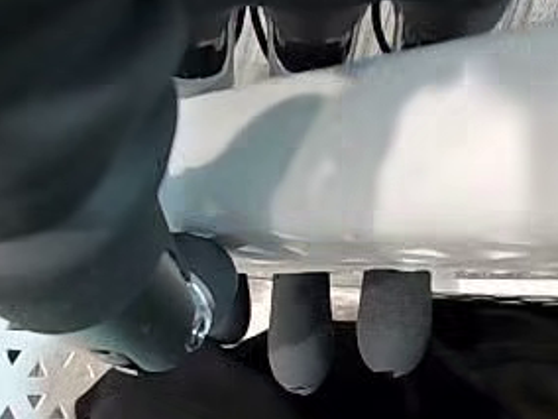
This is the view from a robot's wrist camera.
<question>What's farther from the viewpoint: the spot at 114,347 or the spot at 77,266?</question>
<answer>The spot at 114,347</answer>
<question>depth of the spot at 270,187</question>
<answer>4.0 inches</answer>
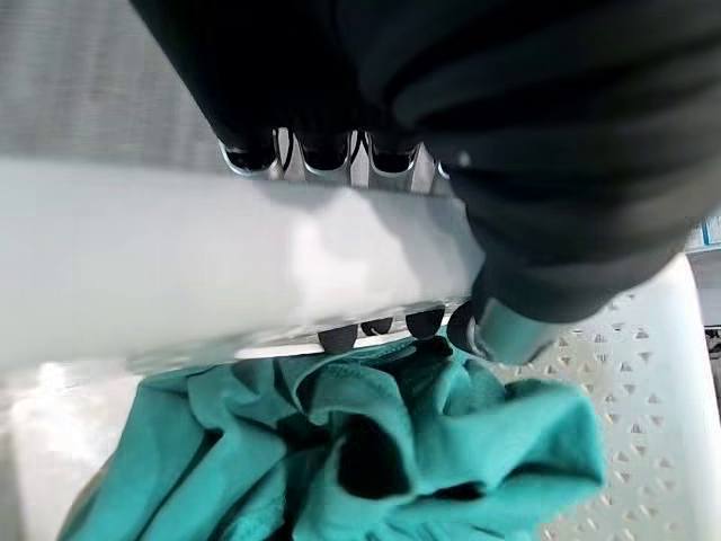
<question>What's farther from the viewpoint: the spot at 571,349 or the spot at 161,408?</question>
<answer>The spot at 571,349</answer>
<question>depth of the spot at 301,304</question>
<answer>3.1 inches</answer>
